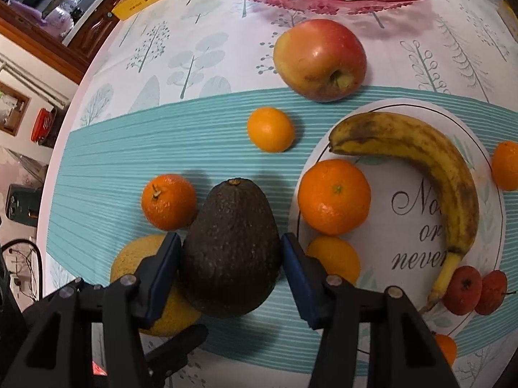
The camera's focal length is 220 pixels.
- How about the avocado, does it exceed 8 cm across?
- No
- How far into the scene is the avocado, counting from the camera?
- Around 9.6 cm.
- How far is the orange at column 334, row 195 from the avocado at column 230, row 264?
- Looks like 6.5 cm.
